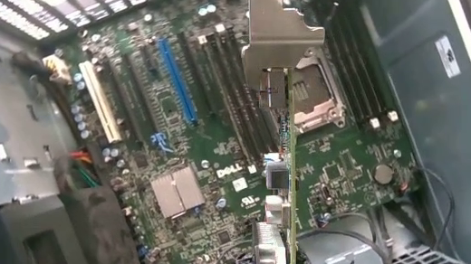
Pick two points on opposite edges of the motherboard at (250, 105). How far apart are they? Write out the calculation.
Real size ≈ 30.3 cm
Edges: (103, 161), (376, 59)
Size in the image = √((376 − 103)² + (161 − 59)²) = 291 px
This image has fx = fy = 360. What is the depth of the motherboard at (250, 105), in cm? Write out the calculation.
Depth = focal length × real size ÷ size in the image = 360 × 30.3 ÷ 291 = 37.5 cm
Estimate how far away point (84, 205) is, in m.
0.286
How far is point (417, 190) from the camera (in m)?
0.390
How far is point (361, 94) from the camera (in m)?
0.377
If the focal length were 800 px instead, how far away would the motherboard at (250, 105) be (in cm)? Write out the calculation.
Depth = focal length × real size ÷ size in the image = 800 × 30.3 ÷ 291 = 83.3 cm
